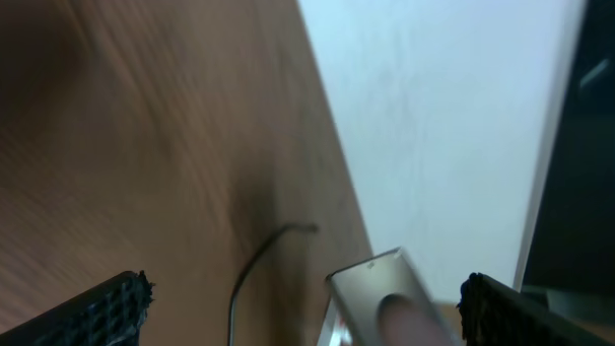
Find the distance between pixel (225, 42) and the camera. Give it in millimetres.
358 millimetres
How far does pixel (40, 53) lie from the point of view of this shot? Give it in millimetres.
204 millimetres
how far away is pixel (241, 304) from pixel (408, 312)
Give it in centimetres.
23.3 centimetres
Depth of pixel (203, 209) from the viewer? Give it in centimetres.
33.5 centimetres
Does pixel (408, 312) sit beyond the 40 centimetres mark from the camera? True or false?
false
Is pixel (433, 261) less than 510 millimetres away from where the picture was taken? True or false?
false
